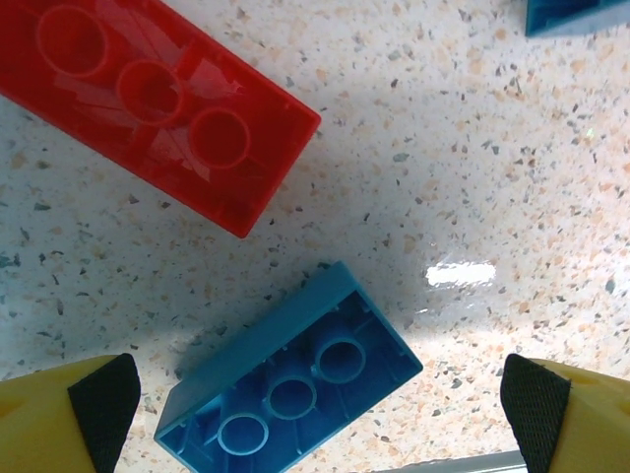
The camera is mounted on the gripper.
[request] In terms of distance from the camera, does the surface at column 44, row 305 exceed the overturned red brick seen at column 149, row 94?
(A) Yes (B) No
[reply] A
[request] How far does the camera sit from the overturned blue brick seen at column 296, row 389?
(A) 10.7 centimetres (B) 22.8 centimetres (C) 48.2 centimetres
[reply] A
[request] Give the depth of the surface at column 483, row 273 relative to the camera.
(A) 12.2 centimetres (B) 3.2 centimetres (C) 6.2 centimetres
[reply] A
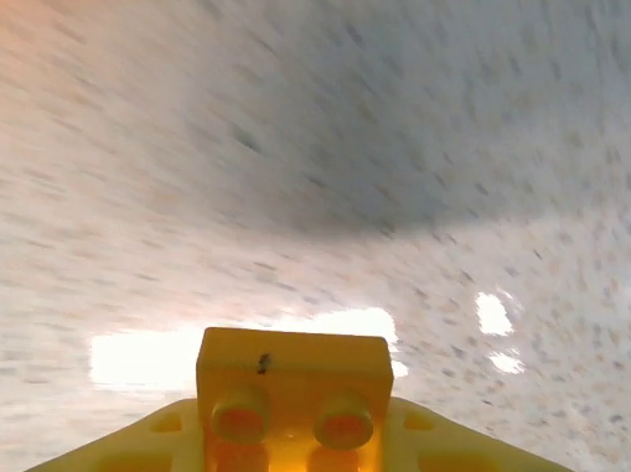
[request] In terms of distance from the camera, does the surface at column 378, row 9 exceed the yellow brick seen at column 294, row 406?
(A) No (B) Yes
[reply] B
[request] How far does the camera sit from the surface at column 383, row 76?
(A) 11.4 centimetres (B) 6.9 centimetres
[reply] A
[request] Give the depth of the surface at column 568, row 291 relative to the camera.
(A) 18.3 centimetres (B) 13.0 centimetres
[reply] B
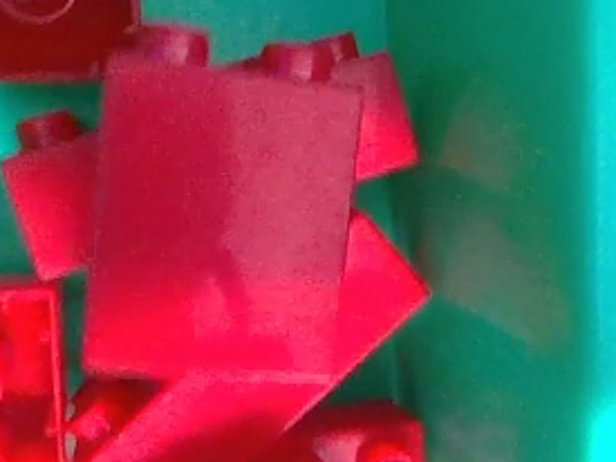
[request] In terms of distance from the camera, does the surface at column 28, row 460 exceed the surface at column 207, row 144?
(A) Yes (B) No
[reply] A
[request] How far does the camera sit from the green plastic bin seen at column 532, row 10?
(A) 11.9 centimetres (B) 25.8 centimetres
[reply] A
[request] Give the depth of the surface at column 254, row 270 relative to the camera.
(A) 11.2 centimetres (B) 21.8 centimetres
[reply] A
